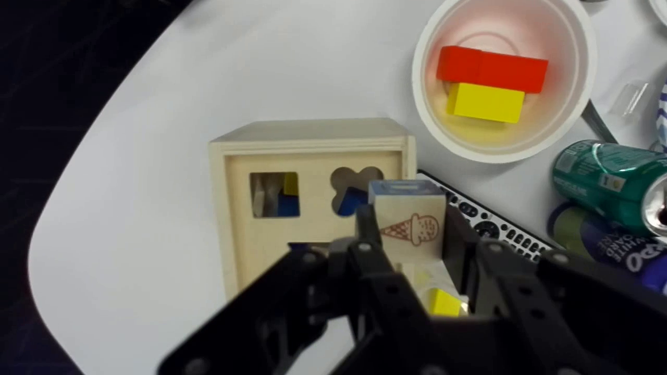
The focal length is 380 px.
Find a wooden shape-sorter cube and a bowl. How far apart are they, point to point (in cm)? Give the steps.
Wooden shape-sorter cube: at (306, 147), depth ≈ 26.0 cm
Bowl: at (540, 29), depth ≈ 35.2 cm
Gap in the image plane ≈ 23.9 cm
Depth gap = 35.2 − 26.0 = 9.2 cm
Distance = √(gap in the image plane² + depth gap²) = √(23.9² + 9.2²) = 25.6 cm
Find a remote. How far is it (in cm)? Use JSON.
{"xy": [492, 225], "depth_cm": 41.1}
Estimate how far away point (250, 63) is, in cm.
37.4
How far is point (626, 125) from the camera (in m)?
0.40
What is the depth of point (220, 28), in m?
0.36
